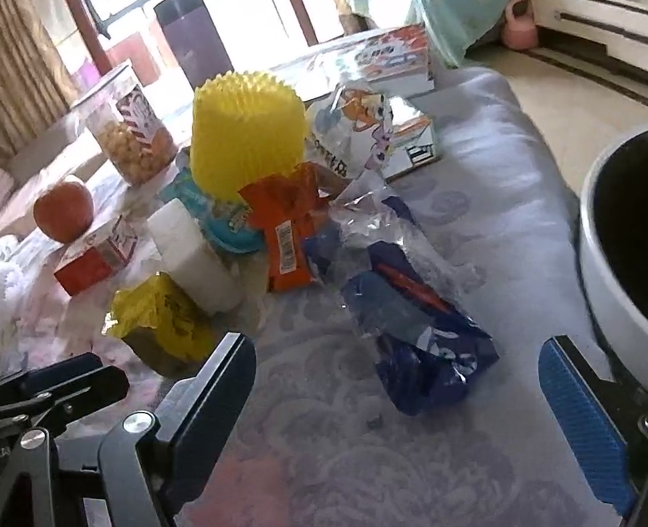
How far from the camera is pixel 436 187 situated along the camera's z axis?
0.237m

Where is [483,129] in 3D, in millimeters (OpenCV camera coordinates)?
(111, -94, 264)

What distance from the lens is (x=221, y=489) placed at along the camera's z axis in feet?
0.526

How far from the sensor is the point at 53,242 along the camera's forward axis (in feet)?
1.744

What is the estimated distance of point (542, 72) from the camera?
126.4cm

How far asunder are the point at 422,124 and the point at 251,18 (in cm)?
351.9

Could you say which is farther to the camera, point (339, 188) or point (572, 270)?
point (339, 188)

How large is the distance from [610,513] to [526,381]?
62 mm

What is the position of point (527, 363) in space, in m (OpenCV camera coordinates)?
(0.076, 0.040, 0.141)

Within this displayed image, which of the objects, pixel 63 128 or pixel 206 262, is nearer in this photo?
pixel 206 262

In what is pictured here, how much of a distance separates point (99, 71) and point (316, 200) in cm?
253.4

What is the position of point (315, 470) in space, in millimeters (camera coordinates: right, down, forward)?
(-6, 83, 151)

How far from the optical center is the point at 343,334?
194 millimetres

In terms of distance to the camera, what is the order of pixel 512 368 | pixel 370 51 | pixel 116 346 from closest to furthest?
pixel 512 368
pixel 116 346
pixel 370 51

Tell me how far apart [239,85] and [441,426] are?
0.215 metres

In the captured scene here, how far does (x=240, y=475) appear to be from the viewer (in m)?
0.163

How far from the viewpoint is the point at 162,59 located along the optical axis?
2.975 meters

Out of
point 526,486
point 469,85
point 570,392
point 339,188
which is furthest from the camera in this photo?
point 469,85

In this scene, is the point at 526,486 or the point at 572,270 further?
the point at 572,270

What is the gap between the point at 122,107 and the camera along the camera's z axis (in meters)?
0.450

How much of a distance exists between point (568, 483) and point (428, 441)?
5.4 centimetres

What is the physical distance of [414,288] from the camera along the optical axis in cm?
14.7

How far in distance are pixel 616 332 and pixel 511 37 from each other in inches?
68.82
